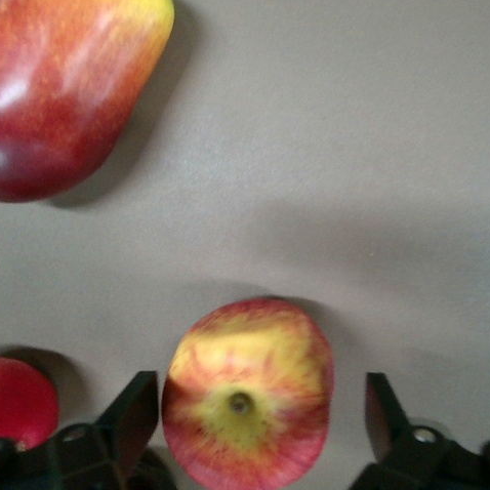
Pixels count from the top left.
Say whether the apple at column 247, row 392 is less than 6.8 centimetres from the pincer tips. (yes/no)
Yes.
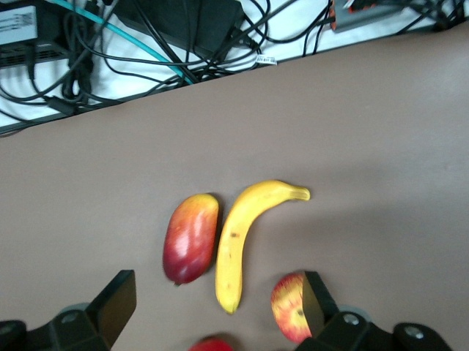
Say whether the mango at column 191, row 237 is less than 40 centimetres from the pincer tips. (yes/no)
Yes.
